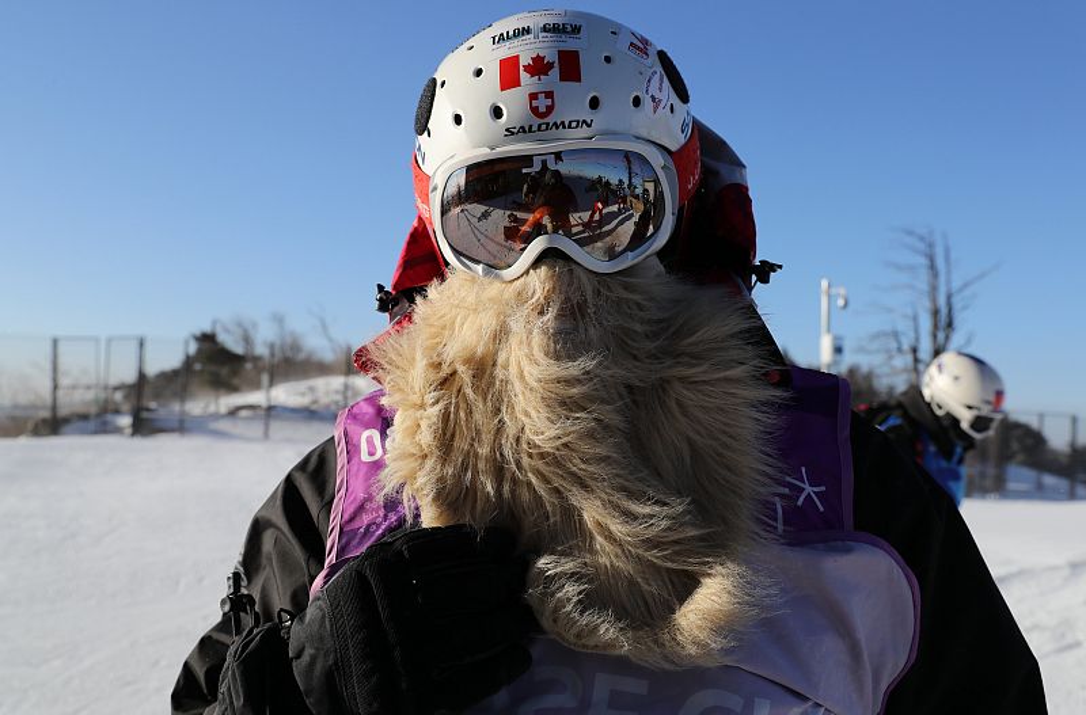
- How far is the white ski helmet located at (x=553, y=145) from me, looking through this camera?
- about 96.2 cm
- What's the as-the-crow-flies distance from the mirrored goggle lens located at (x=553, y=205) to the white ski helmet located at (x=553, y=145)?
- about 5.0 cm
- In this picture, how far from the camera is the mirrored goggle lens located at (x=553, y=205)?
- about 94.7 cm
- Measure the straight-line distance from point (x=735, y=250) to point (x=489, y=48).
- about 26.5 cm
